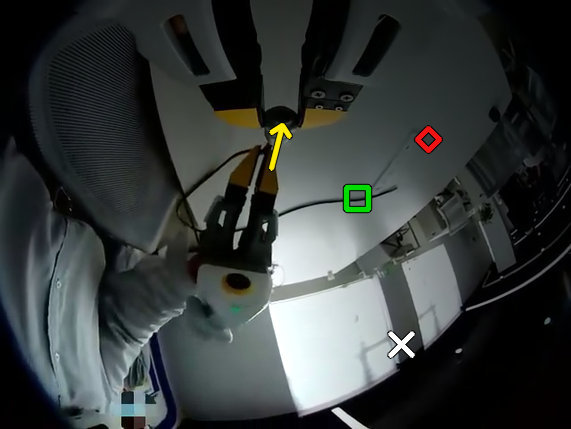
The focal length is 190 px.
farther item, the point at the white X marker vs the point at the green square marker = The point at the white X marker.
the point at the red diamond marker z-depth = 41.8 cm.
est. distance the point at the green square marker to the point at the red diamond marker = 32.9 cm.
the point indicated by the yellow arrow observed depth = 11.1 cm.
